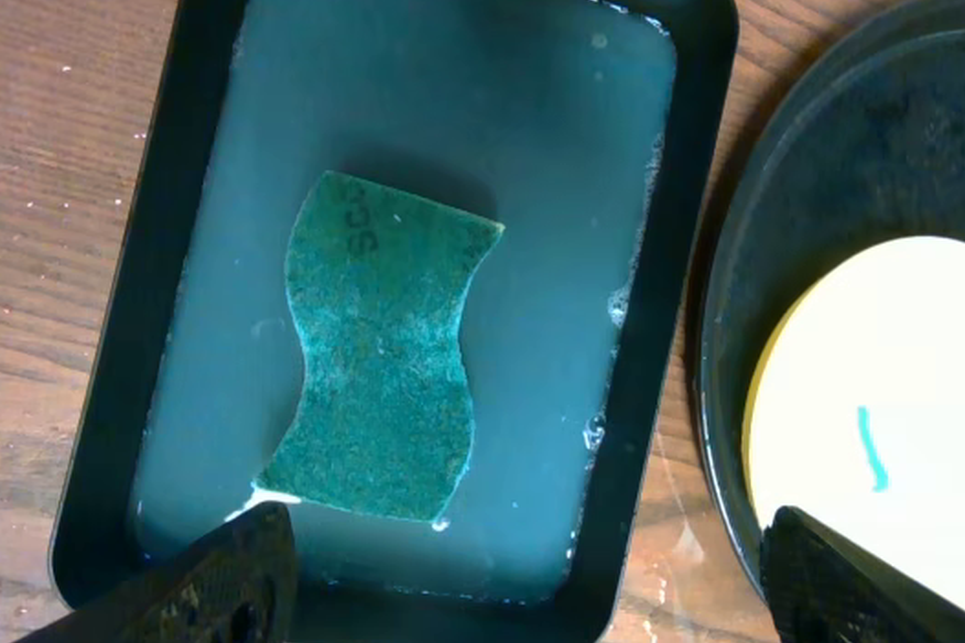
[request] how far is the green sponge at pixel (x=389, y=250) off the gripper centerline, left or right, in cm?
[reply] 5.3 centimeters to the left, more or less.
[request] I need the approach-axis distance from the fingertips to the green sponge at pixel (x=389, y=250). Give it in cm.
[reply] About 14.9 centimeters, forward only.
